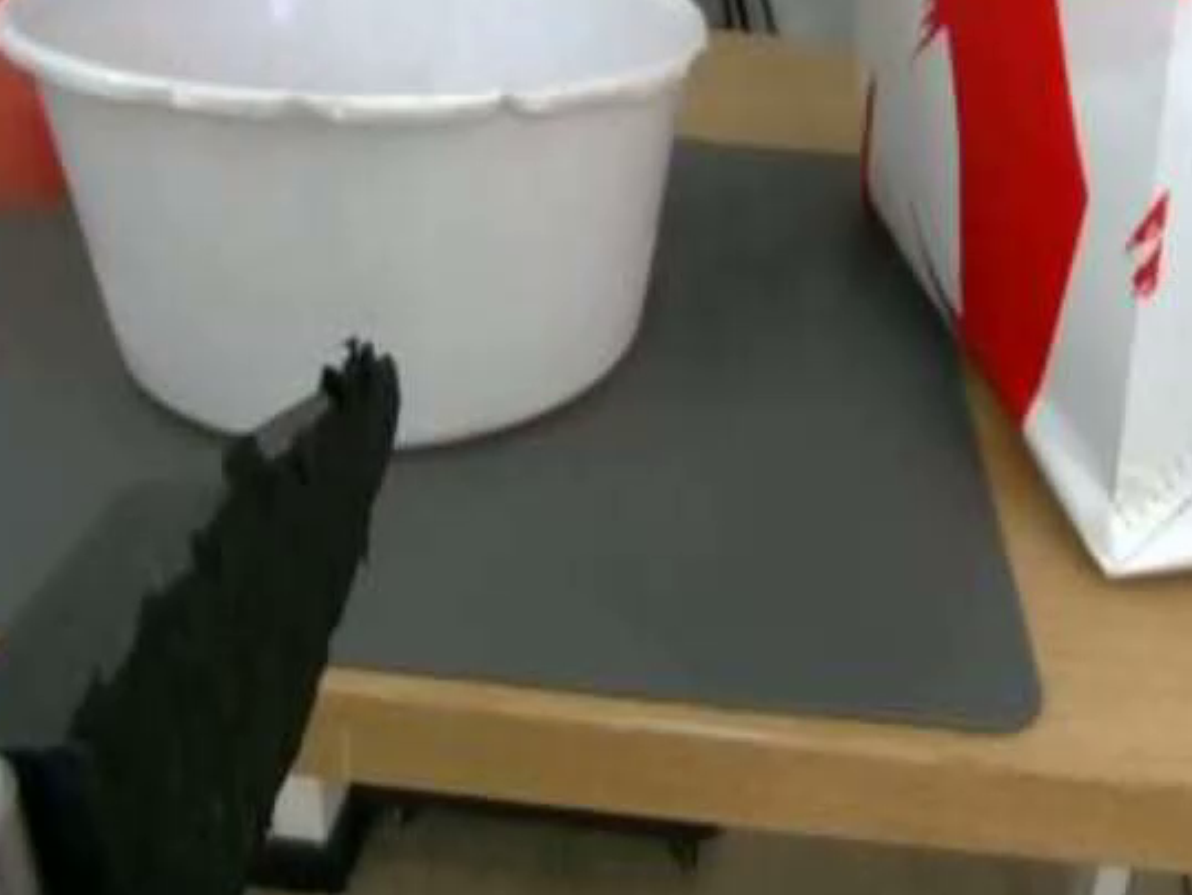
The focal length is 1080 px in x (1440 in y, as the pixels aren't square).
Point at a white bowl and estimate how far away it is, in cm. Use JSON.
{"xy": [395, 138], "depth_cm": 29.4}
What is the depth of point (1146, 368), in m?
0.307
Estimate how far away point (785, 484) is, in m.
0.356
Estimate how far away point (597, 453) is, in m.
0.360
